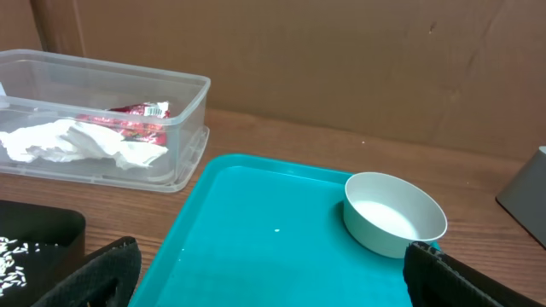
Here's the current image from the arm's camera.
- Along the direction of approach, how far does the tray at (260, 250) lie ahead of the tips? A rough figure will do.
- about 15 cm
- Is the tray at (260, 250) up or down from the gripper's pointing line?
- down
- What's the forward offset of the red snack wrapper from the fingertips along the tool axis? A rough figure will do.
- about 23 cm
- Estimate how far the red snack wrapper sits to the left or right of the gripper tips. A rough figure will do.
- left 16 cm
